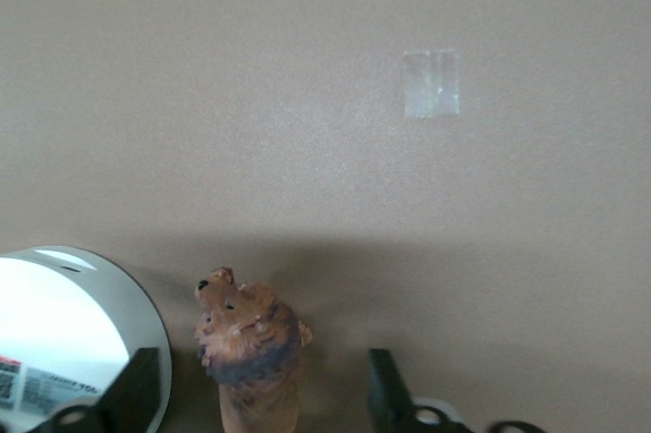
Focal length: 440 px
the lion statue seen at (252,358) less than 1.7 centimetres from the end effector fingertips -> no
